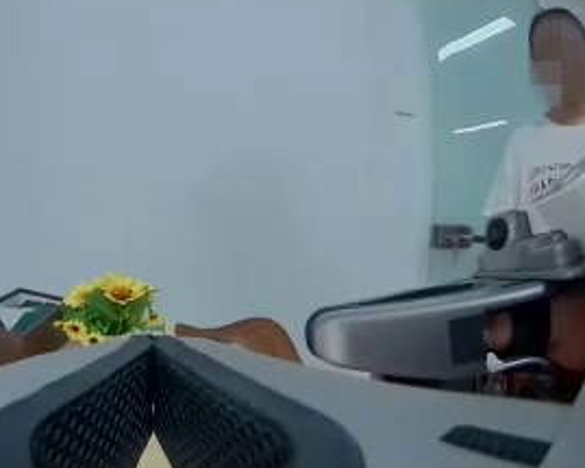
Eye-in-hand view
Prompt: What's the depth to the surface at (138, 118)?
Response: About 86.3 centimetres

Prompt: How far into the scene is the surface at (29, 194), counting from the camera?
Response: About 77.0 centimetres

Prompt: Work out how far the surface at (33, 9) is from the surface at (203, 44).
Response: About 61.4 centimetres

